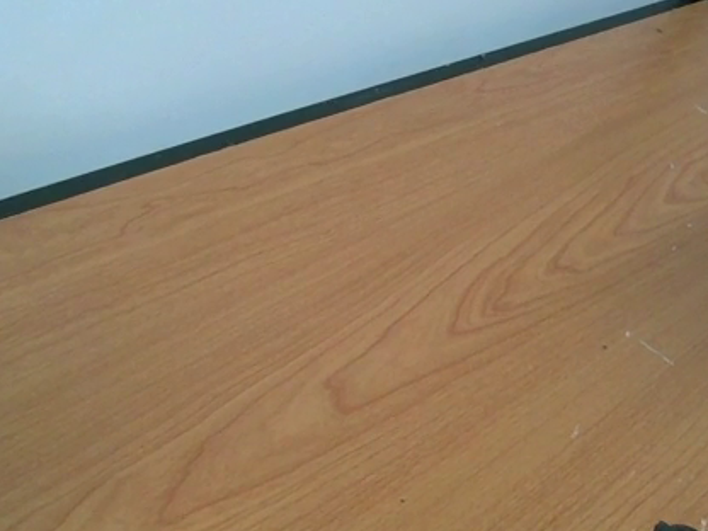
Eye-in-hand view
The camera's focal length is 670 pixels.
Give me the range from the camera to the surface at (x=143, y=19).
approx. 405 mm
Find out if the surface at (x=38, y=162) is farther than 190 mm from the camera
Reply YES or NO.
YES
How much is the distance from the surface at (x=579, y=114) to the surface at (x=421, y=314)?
approx. 282 mm
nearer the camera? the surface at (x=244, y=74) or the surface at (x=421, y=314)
the surface at (x=421, y=314)
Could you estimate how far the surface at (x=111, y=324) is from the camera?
approx. 352 mm
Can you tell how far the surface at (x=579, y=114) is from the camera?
approx. 585 mm
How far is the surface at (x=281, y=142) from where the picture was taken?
approx. 482 mm
